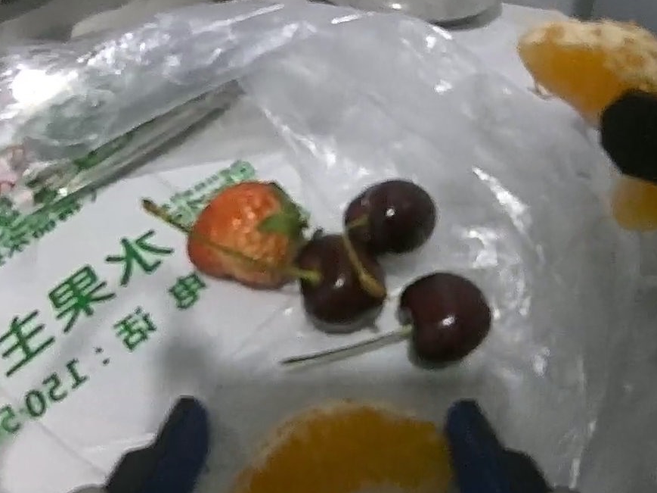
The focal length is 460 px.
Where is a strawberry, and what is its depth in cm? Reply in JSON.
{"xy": [249, 232], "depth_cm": 13.0}
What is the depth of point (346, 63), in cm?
15.3
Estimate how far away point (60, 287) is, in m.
0.151
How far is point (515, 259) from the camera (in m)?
0.133
